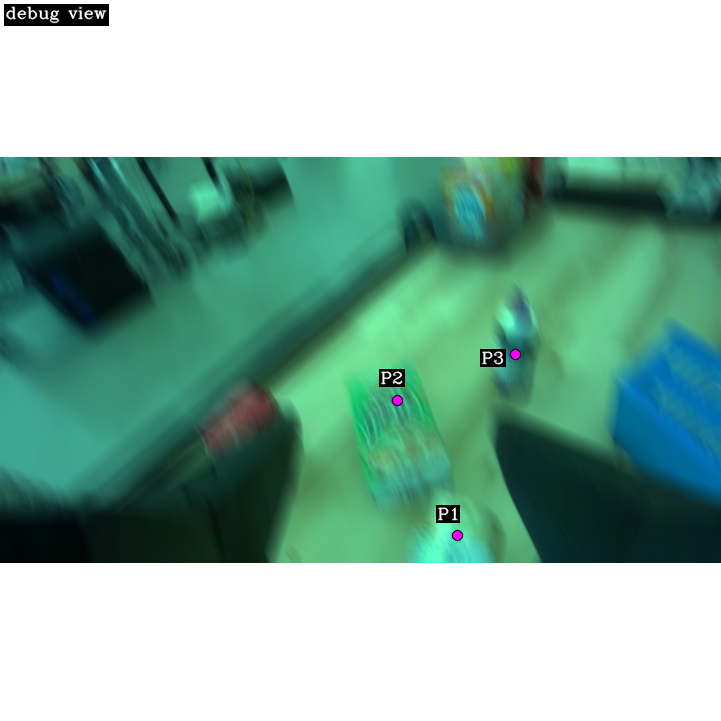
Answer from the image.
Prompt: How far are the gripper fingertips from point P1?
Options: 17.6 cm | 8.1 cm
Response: 17.6 cm

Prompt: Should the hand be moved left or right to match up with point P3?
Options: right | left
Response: right

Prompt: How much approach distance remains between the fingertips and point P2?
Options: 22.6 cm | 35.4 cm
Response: 22.6 cm

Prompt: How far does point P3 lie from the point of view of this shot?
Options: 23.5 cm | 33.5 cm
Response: 33.5 cm

